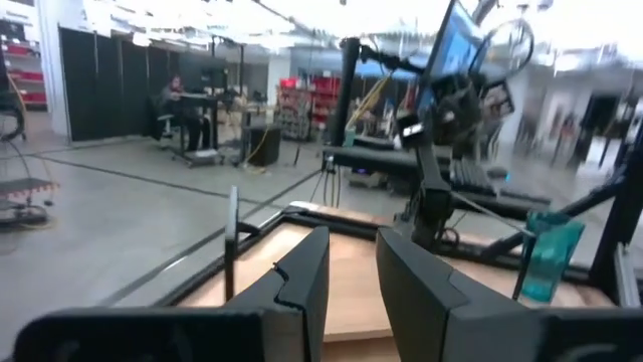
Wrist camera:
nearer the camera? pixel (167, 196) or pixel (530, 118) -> pixel (167, 196)
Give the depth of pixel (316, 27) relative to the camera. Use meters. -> 5.14 m
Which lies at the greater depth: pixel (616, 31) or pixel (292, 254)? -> pixel (616, 31)
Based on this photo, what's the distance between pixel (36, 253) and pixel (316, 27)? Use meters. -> 4.59 m
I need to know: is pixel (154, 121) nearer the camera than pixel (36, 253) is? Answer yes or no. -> no
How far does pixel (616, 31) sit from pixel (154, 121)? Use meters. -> 6.93 m
